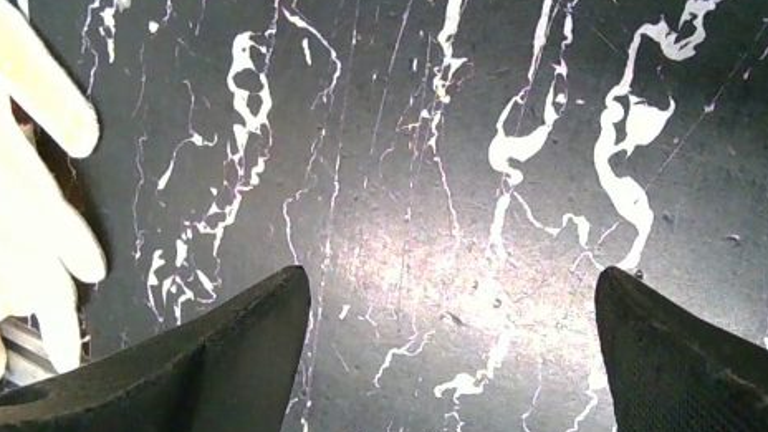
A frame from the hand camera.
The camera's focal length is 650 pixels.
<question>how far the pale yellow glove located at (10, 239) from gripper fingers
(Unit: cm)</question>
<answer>about 31.6 centimeters</answer>
